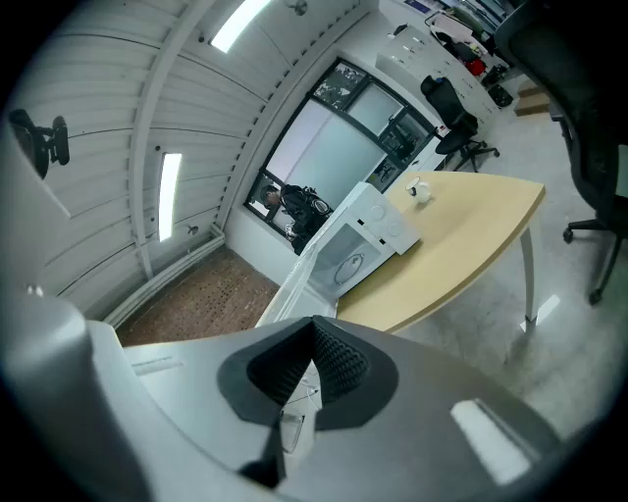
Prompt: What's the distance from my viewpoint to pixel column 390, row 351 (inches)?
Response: 2.3 inches

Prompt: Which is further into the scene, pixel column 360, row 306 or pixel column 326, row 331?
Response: Pixel column 360, row 306

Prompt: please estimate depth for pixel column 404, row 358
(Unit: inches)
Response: 2.1 inches

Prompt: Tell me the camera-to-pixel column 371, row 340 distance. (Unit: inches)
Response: 2.8 inches

